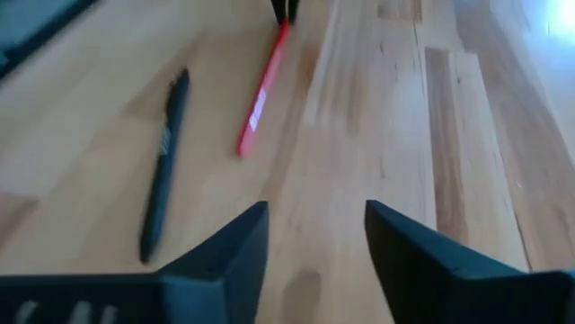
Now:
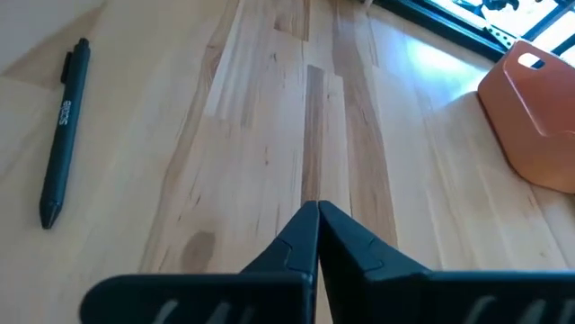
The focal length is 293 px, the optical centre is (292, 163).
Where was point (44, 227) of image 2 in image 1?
[142, 260]
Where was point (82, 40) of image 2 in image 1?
[183, 72]
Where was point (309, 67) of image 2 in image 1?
[427, 49]
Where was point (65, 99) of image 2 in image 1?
[166, 130]
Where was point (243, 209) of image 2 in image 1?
[355, 239]
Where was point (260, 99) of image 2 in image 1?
[368, 98]
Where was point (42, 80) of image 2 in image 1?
[151, 114]
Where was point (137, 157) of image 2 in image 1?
[232, 181]
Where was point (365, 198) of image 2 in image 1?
[542, 218]
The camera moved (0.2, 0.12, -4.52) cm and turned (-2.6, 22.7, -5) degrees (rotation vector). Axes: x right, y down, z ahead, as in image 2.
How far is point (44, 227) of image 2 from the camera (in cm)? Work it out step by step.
In image 1: (142, 260)
Lens distortion: small
With the camera's turn undone = (142, 260) rotated by (2.6, -22.7, 5) degrees = (-62, 255)
Shift in x = -62 - 44 = -106 px
Pixels from centre = -62 - 292 = -354 px
Depth = (focal length · move right - pixels from centre · move ahead) / shift = (293 · 0.2 - (-354) · (-4.52)) / (-106) = (58.6 - 1600.08) / (-106) = -1541.48 / (-106) = 14.5 cm
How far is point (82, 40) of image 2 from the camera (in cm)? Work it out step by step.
In image 1: (183, 72)
Lens distortion: small
With the camera's turn undone = (183, 72) rotated by (2.6, -22.7, 5) degrees = (27, 11)
Shift in x = 27 - 82 = -55 px
Pixels from centre = 27 - 292 = -265 px
Depth = (focal length · move right - pixels from centre · move ahead) / shift = (293 · 0.2 - (-265) · (-4.52)) / (-55) = (58.6 - 1197.8) / (-55) = -1139.2 / (-55) = 20.7 cm
